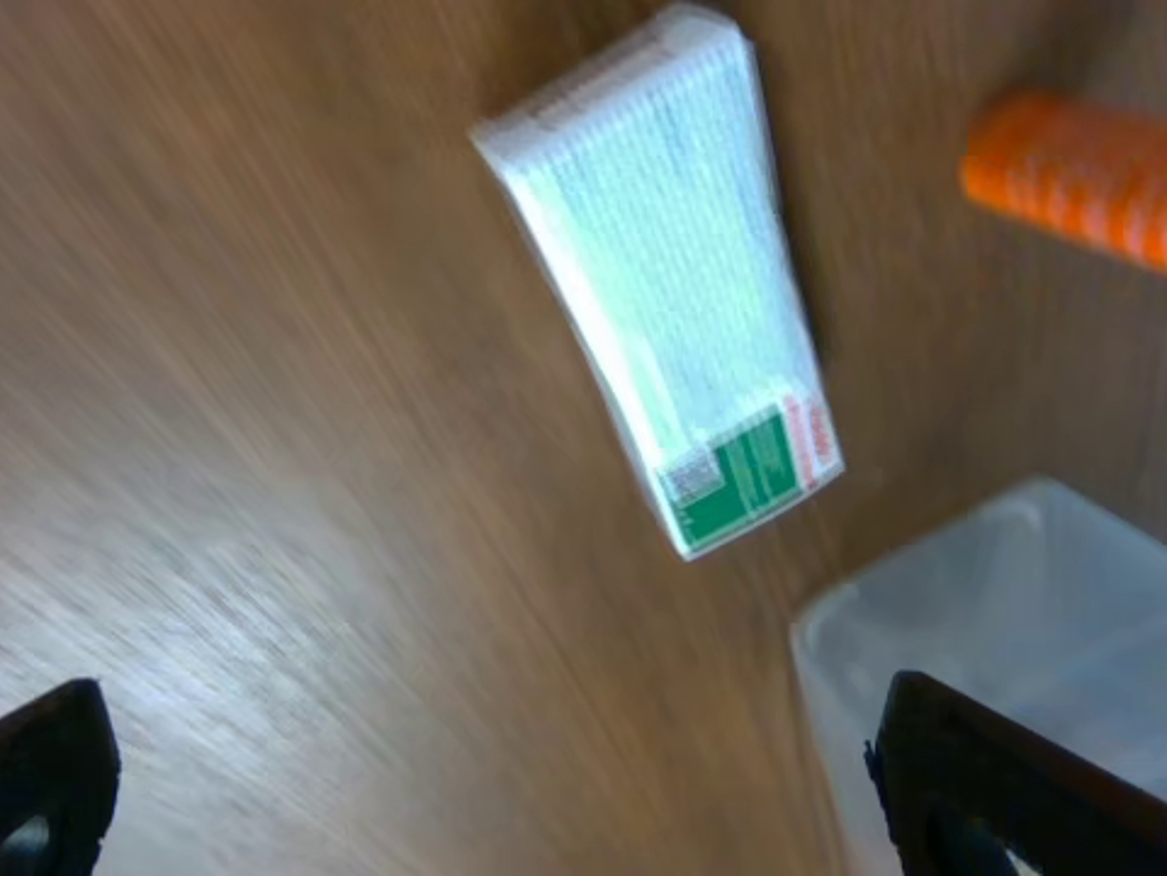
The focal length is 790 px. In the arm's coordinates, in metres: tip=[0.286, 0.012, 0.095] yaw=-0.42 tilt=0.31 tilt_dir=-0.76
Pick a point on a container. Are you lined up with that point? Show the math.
Container: pixel (1039, 604)
Where the gripper would land: (363, 342)
Gap right in the image ≈ 0.200 m
Gap up in the image ≈ -0.096 m
Image right, in the arm's axes = (cos(yaw), sin(yaw)) = (cos(-0.42), sin(-0.42)) = (0.913, -0.408)
Image up, in the arm's axes = (-sin(yaw), cos(yaw)) = (0.408, 0.913)
Move = gap right * image right + gap up * image up = 0.200 * (0.913, -0.408) + (-0.096) * (0.408, 0.913) = (0.143, -0.169) m
Target = tip + move = (0.286, 0.012) + (0.143, -0.169) = (0.429, -0.157) m
Length of the move = sqrt(0.143^2 + (-0.169)^2) = 0.221 m
Lined up (within 0.02 m)? 0.221 >= 0.02, so no
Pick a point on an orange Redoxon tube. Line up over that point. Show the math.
Orange Redoxon tube: pixel (1151, 191)
Where the gripper would land: (363, 342)
Gap right in the image ≈ 0.159 m
Gap up in the image ≈ 0.038 m
Image right, in the arm's axes = (cos(yaw), sin(yaw)) = (cos(-0.42), sin(-0.42)) = (0.913, -0.408)
Image up, in the arm's axes = (-sin(yaw), cos(yaw)) = (0.408, 0.913)
Move = gap right * image right + gap up * image up = 0.159 * (0.913, -0.408) + 0.038 * (0.408, 0.913) = (0.161, -0.030) m
Target = tip + move = (0.286, 0.012) + (0.161, -0.030) = (0.447, -0.018) m
Length of the move = sqrt(0.161^2 + (-0.030)^2) = 0.164 m
Lined up before moving (within 0.02 m)? 0.164 >= 0.02, so no
